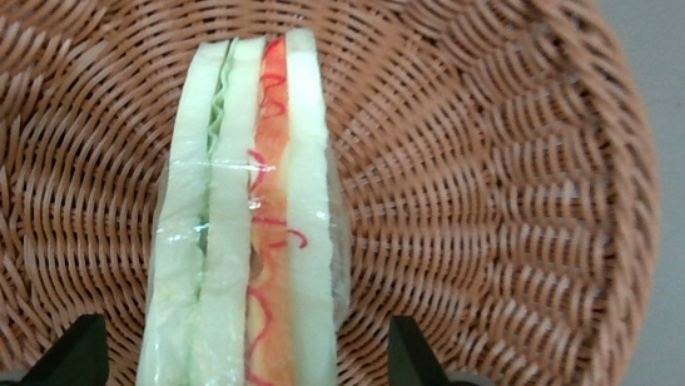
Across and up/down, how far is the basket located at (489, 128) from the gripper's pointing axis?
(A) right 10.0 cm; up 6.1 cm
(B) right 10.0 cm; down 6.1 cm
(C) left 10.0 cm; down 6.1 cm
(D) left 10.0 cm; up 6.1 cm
(A)

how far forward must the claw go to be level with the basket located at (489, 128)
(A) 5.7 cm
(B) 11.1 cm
(A)

